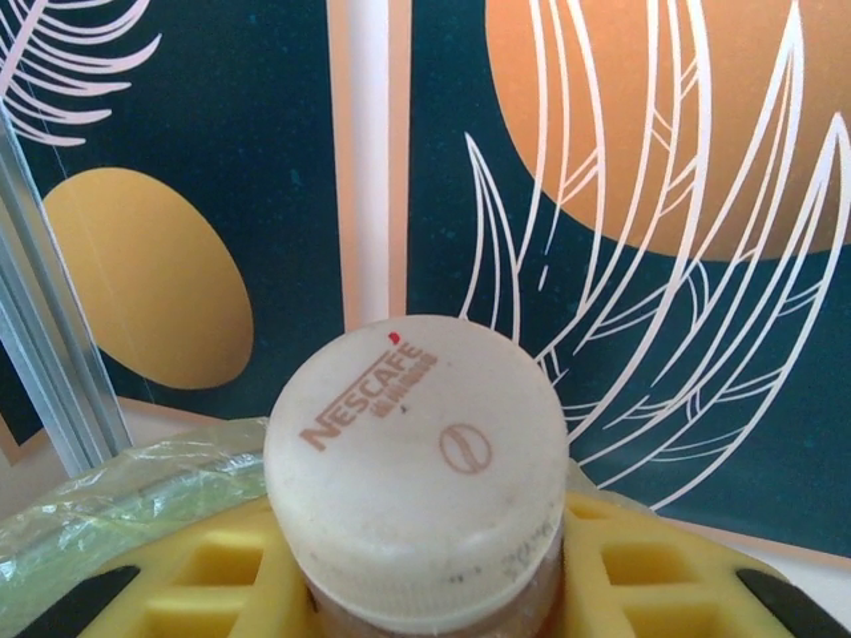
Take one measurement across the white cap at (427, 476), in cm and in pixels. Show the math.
Real size ≈ 3.5 cm
Edge pixels: (265, 476), (565, 476)
Size in the image = 565 - 265 = 300 px
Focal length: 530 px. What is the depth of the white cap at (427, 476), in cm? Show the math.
Distance = focal length × real size / size in the image = 530 × 3.5 / 300 = 6.2 cm
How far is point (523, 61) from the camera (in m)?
0.237
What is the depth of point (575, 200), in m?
0.264
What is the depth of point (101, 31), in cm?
28.0
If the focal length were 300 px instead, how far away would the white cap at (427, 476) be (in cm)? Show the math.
Distance = focal length × real size / size in the image = 300 × 3.5 / 300 = 3.5 cm
